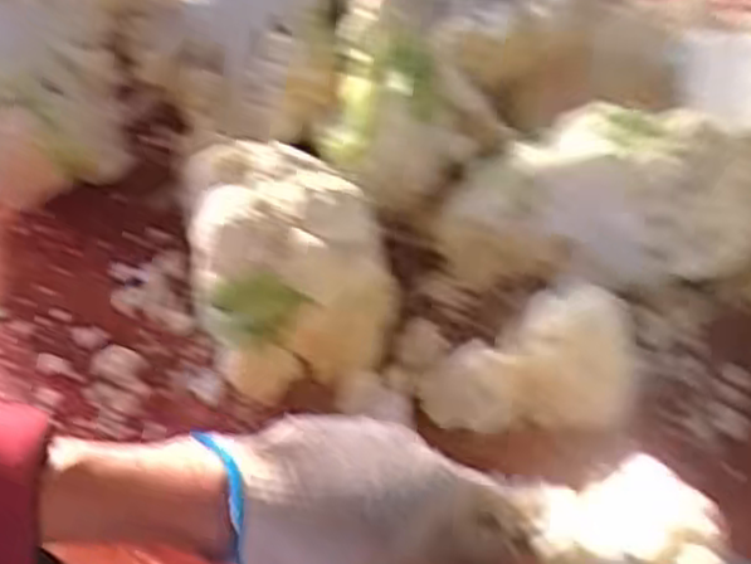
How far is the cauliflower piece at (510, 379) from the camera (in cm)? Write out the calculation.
Endpoints: (406, 365), (640, 359)
Actual size ~ 11.9 cm
Size in the image = sqrt((640 - 406)**2 + (365 - 359)**2) = 234 px
Focal length ~ 950 px
Depth = focal length * actual size / size in the image = 950 * 11.9 / 234 = 48.3 cm
